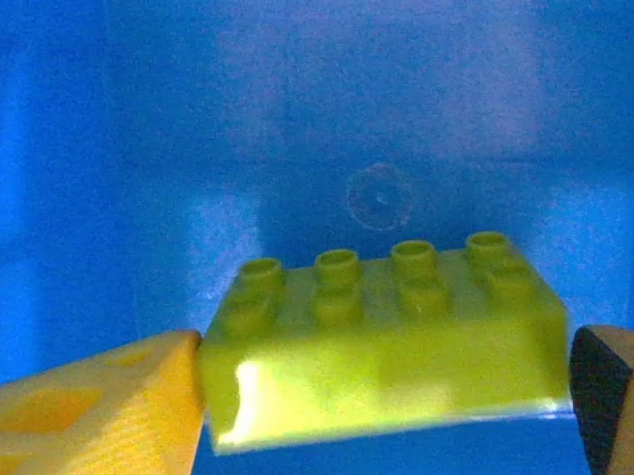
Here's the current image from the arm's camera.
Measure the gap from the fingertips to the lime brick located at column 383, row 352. 8 millimetres.
